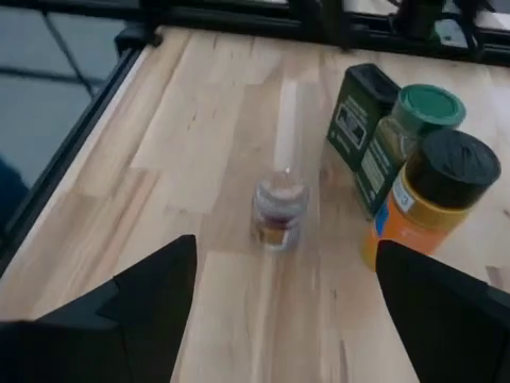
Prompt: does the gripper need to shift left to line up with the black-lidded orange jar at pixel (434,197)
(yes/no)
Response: No

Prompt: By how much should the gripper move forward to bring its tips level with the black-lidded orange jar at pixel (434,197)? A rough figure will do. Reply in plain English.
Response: The gripper's remaining advance to be level with the black-lidded orange jar at pixel (434,197) is 9cm.

